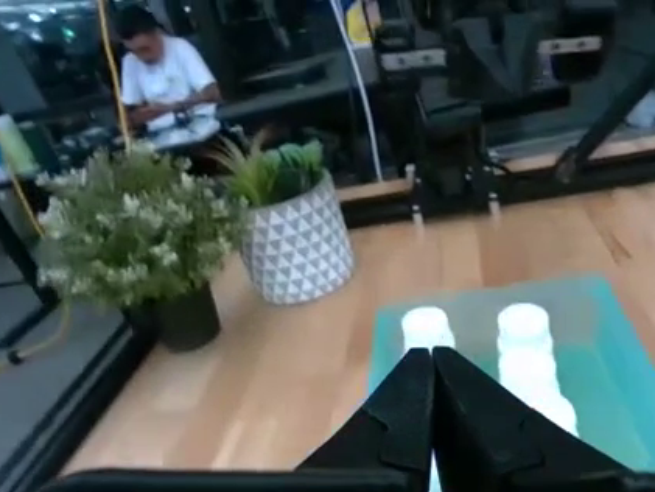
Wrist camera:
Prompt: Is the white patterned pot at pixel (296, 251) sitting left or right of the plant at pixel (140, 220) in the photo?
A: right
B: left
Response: A: right

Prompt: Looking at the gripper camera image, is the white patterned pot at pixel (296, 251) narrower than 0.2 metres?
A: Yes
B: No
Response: A: Yes

